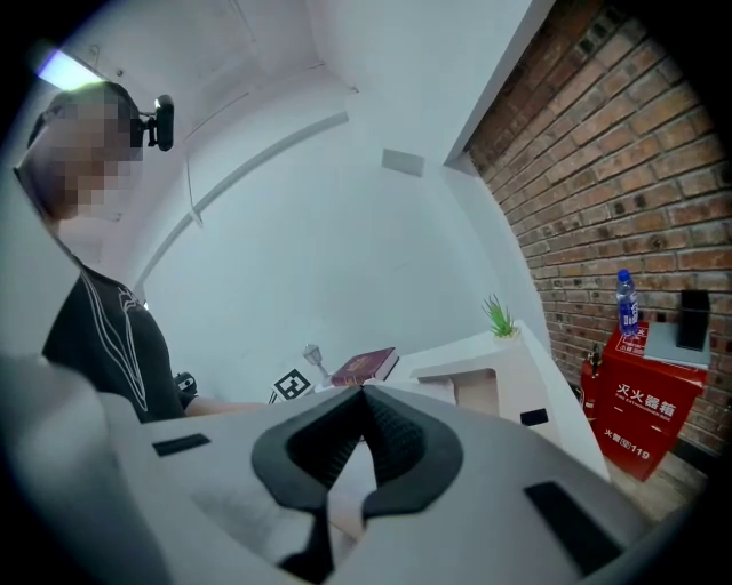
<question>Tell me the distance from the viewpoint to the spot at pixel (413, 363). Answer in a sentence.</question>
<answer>Its depth is about 506 mm.</answer>
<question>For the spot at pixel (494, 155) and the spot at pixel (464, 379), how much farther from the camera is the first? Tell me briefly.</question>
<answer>About 232 mm.</answer>
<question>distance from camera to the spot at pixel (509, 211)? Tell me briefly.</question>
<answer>Close to 612 mm.</answer>
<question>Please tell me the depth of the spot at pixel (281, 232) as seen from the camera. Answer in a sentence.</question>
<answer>The spot at pixel (281, 232) sits about 850 mm away.</answer>
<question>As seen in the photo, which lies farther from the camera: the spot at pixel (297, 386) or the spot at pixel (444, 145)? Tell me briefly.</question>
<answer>the spot at pixel (444, 145)</answer>
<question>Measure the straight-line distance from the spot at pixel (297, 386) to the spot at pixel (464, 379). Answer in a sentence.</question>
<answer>It's about 306 mm.</answer>
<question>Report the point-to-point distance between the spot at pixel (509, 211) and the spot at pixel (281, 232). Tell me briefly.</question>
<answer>Best guess: 1138 mm.</answer>
